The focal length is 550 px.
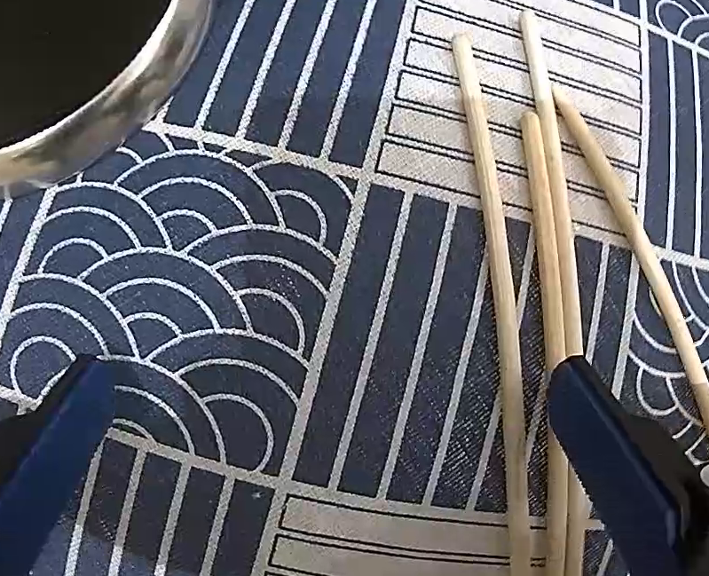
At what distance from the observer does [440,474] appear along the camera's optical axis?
4.77 inches

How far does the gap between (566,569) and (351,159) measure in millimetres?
119

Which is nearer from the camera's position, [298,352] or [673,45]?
[298,352]

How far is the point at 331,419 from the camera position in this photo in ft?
0.395

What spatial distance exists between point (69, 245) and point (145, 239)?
20mm

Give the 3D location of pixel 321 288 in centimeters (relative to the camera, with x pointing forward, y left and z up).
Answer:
(12.3, 0.7, 0.0)

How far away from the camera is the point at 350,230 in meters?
0.126

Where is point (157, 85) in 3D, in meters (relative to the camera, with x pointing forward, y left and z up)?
(0.122, 0.049, 0.049)

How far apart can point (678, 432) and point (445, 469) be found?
68 millimetres

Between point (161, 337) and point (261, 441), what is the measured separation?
32 millimetres

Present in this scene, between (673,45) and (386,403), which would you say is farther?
(673,45)

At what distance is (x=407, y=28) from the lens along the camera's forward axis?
133 millimetres

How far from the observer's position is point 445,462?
0.122 meters

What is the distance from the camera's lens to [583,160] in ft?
0.441

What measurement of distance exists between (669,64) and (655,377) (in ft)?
0.317

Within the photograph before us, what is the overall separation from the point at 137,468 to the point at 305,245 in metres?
0.066

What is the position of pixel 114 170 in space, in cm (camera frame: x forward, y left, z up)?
(12.2, 5.9, 2.7)

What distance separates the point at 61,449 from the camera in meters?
0.086

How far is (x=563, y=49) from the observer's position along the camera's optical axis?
0.453 feet

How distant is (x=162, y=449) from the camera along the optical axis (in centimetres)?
11.6
